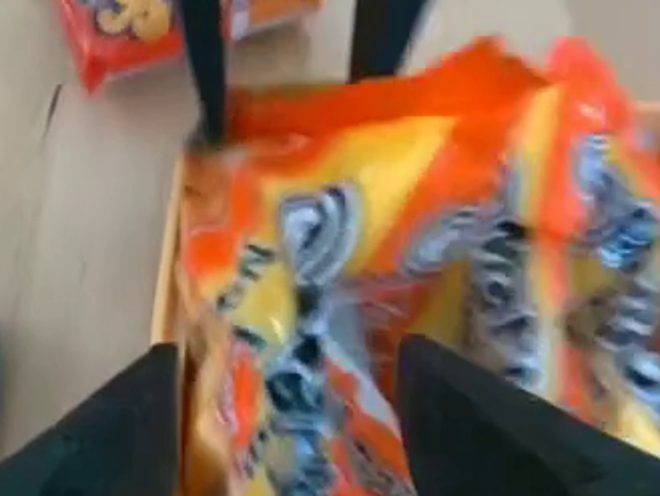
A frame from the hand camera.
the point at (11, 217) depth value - 9.9in
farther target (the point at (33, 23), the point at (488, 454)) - the point at (33, 23)
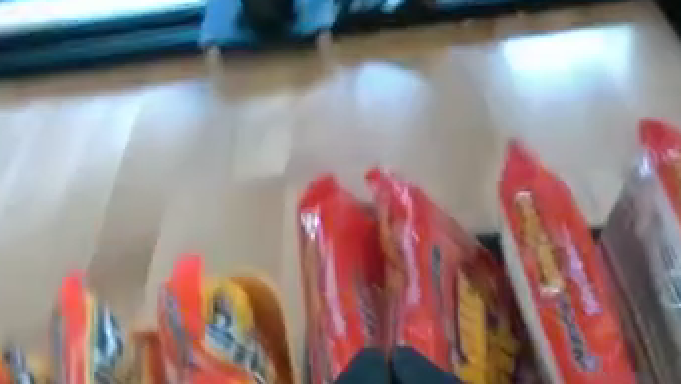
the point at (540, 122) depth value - 20.0in
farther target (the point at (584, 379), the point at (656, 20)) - the point at (656, 20)
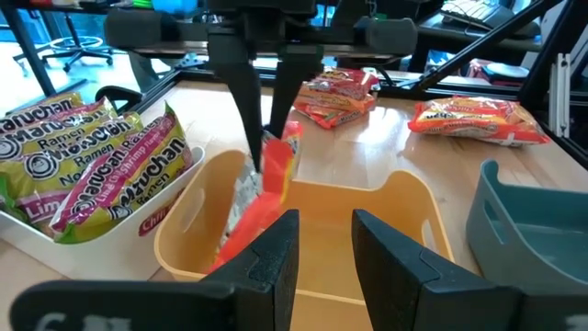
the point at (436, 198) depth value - 14.5in
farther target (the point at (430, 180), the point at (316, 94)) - the point at (316, 94)
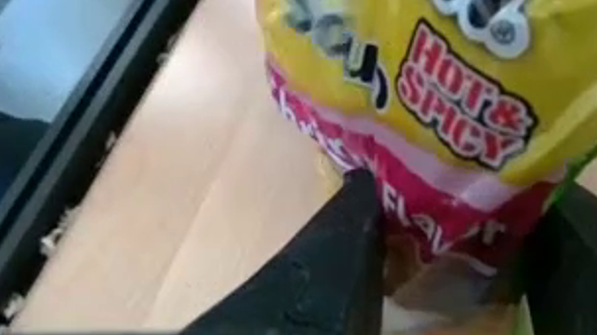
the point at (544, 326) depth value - 3.3in
